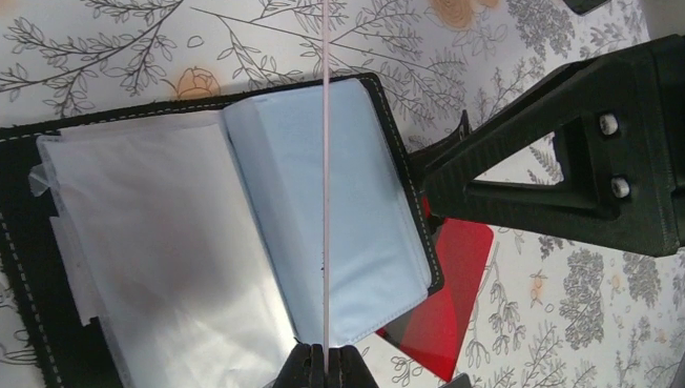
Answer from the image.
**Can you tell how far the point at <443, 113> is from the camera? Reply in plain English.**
The depth is 24.6 centimetres.

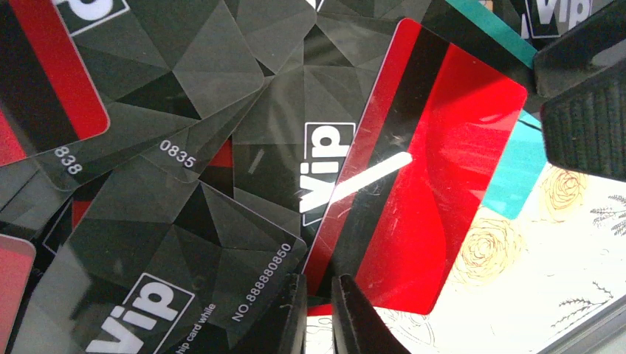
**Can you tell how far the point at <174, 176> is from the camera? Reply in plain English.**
The depth is 8.0 centimetres.

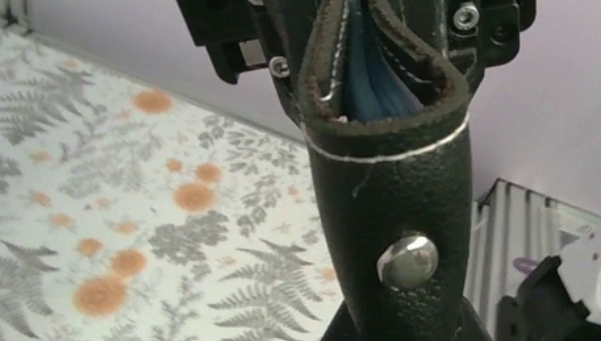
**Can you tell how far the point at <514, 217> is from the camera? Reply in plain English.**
The depth is 71.8 centimetres.

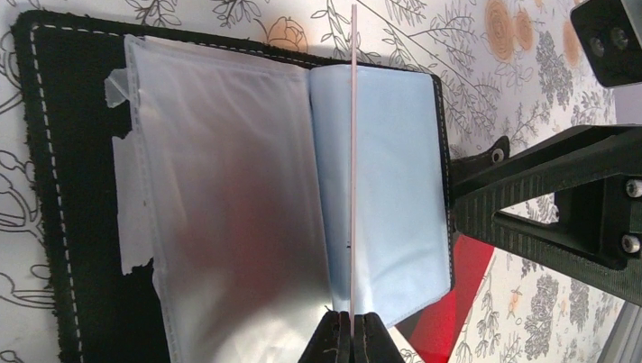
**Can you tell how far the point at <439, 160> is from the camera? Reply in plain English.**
The depth is 16.7 centimetres.

